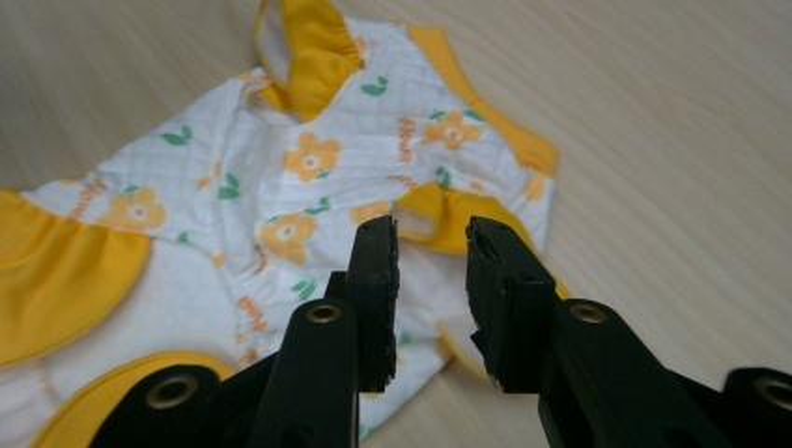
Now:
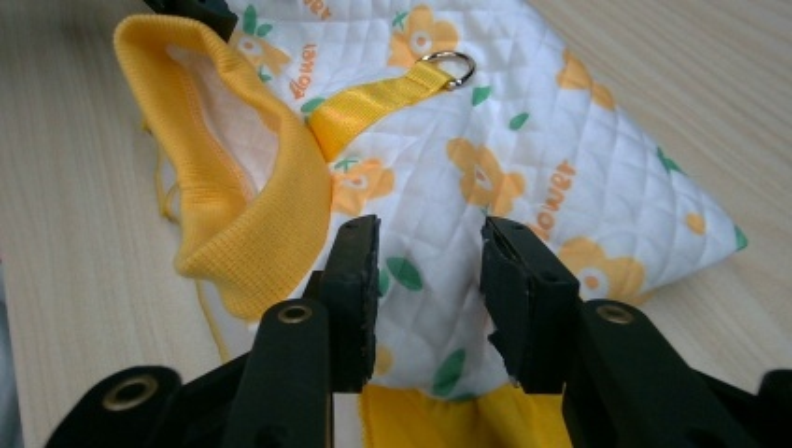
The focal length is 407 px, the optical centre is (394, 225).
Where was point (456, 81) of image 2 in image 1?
moved
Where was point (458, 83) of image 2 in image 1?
moved
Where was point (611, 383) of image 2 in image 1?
on the gripper
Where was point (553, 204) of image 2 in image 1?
hidden
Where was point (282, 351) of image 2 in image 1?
on the gripper
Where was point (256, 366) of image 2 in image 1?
on the gripper
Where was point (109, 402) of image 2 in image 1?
on the gripper
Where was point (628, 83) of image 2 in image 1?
hidden
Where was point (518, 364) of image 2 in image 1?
on the gripper
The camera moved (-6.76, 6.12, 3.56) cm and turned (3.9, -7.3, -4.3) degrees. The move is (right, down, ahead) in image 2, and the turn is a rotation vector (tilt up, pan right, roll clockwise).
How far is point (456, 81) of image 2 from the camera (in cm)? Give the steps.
Match in image 1: it moved, so can't triangulate
Depth by eye ≈ 15.2 cm
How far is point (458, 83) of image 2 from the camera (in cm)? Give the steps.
Match in image 1: it moved, so can't triangulate
Depth by eye ≈ 15.2 cm
